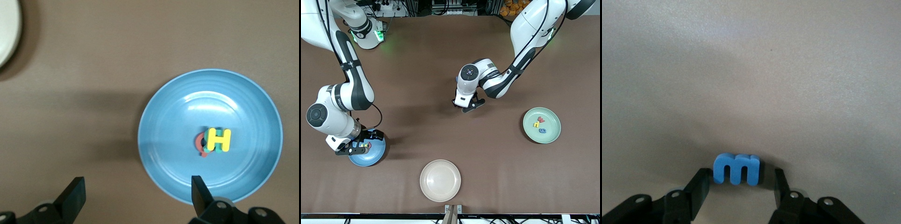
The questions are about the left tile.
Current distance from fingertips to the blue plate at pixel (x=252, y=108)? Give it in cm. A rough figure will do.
about 19 cm
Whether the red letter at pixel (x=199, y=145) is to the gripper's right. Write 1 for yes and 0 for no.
1
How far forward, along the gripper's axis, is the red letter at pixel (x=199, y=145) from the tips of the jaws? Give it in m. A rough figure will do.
about 0.10 m
